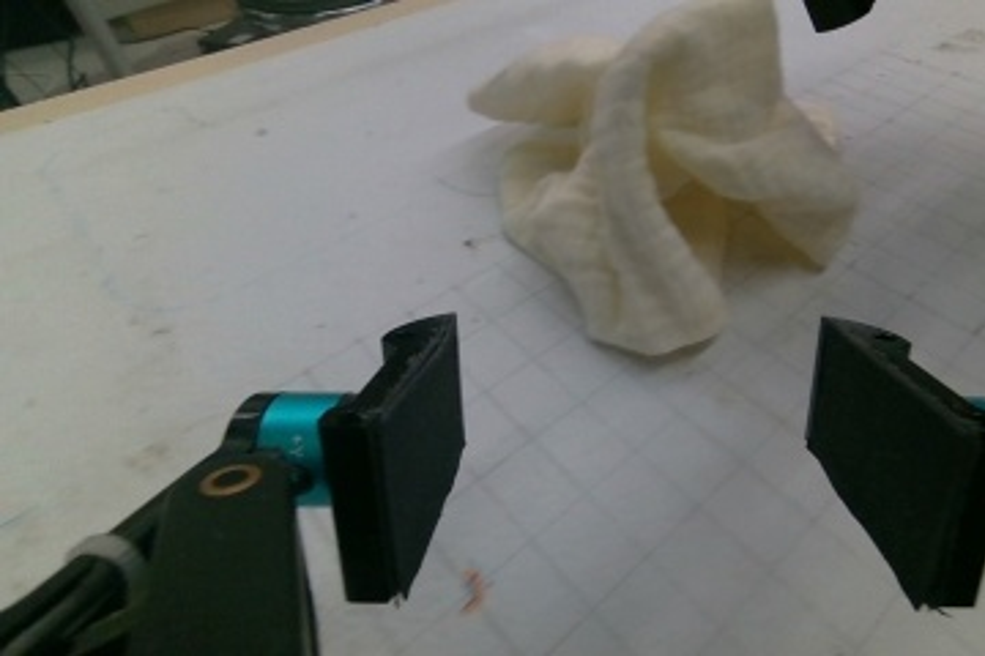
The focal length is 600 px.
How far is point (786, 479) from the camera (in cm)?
16.8
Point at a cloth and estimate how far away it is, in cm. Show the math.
Position in the image: (671, 151)
Edge pixels: (516, 243), (799, 112)
Size in pixels = √((799 - 516)² + (243 - 112)²) = 312 px
Physical size ≈ 11.5 cm
Distance = focal length × physical size / size in pixels = 600 × 11.5 / 312 = 22.1 cm
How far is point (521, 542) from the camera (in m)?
0.156
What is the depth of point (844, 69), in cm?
35.3
